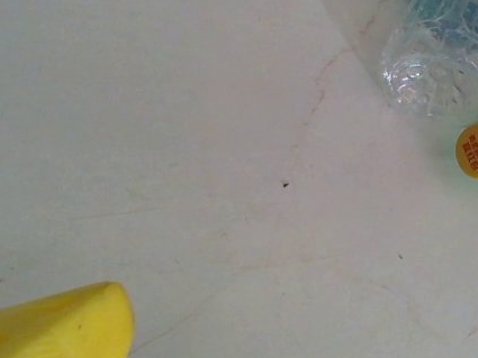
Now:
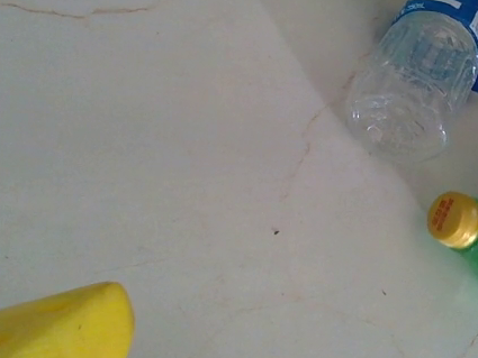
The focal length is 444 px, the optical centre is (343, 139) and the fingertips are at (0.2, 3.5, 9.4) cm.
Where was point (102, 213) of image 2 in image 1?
[91, 153]
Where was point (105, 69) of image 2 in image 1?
out of view
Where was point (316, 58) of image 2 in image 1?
out of view
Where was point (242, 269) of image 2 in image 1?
[247, 224]
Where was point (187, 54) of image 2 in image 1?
out of view
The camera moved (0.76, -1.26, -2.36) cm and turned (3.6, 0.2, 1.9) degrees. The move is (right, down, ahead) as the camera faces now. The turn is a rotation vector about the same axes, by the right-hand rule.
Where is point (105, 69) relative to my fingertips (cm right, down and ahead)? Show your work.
Match in image 1: out of view, so can't triangulate
Estimated depth ≈ 19.7 cm
Right of the camera ≈ -10.7 cm
Down from the camera ≈ -3.2 cm
From the fingertips = (right, down, depth) - fingertips = (-10.7, -3.2, 19.7) - (0.2, 3.5, 9.4) = (-10.9, -6.7, 10.3) cm
Is that point where the fingertips would close? no
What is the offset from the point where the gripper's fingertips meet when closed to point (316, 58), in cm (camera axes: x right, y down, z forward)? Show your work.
Match in image 1: out of view, so can't triangulate
Estimated depth ≈ 26.9 cm
Right of the camera = (x - centre x) * depth / focal length = (316 - 343) * 26.9 / 444 = -1.6 cm
Down from the camera = (y - centre y) * depth / focal length = (58 - 139) * 26.9 / 444 = -4.9 cm
From the fingertips = (right, down, depth) - fingertips = (-1.6, -4.9, 26.9) - (0.2, 3.5, 9.4) = (-1.8, -8.4, 17.5) cm
Is that point where the fingertips would close? no
